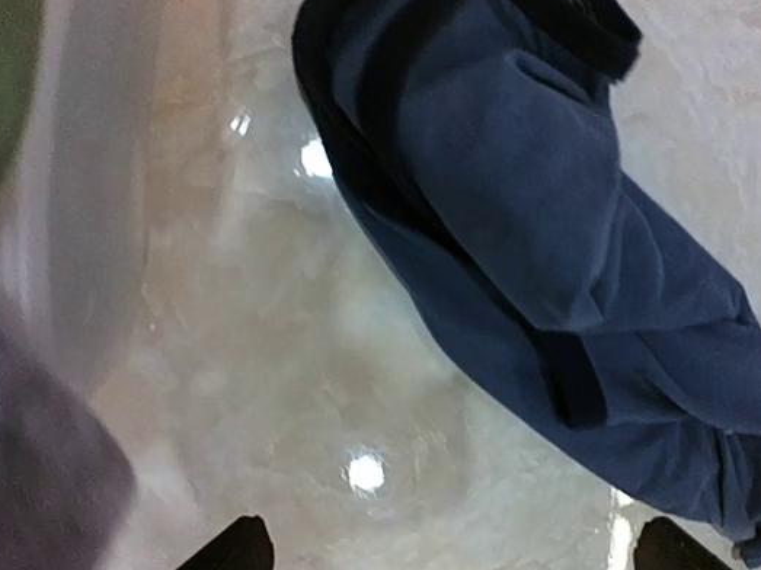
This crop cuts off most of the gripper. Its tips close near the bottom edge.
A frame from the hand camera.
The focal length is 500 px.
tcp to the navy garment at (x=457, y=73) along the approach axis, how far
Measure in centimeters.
10.4
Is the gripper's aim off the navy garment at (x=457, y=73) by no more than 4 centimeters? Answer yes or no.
no
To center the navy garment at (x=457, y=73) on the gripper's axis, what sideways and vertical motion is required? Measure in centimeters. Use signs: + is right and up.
[0.1, 8.9]
